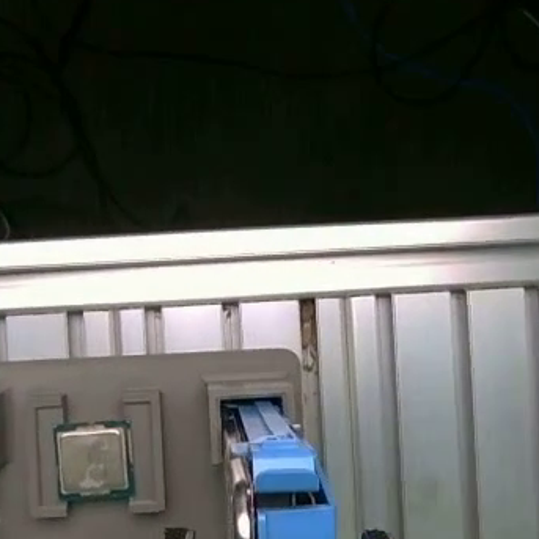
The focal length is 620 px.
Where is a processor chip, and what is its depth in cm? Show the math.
Position in the image: (93, 450)
Edges: (57, 462), (130, 459)
Span in the image = sqrt((130 - 57)**2 + (462 - 459)**2) = 73 px
True span ~ 3.5 cm
Depth = focal length * true span / span in the image = 620 * 3.5 / 73 = 29.7 cm
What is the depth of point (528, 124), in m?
1.18
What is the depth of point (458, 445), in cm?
32.5
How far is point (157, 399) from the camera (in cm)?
30.1
